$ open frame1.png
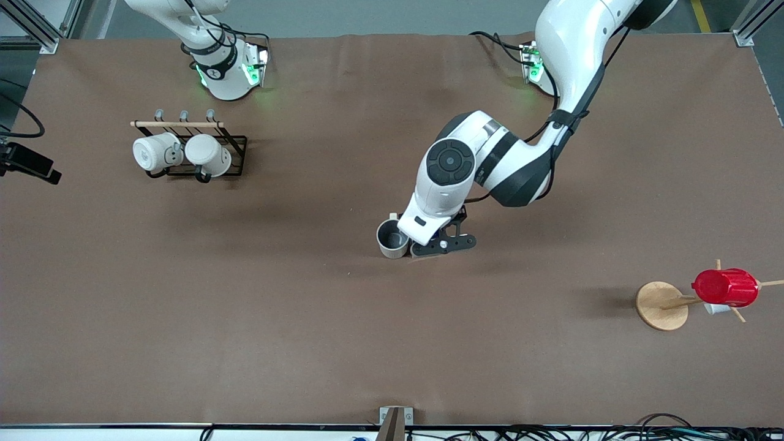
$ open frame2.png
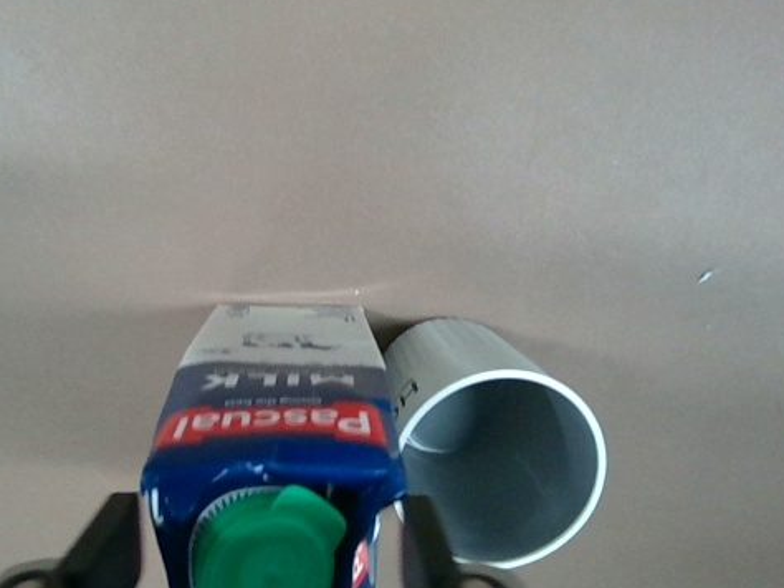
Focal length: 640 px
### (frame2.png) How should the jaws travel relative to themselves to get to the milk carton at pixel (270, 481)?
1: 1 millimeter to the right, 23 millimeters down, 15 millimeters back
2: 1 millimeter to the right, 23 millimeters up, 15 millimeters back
2

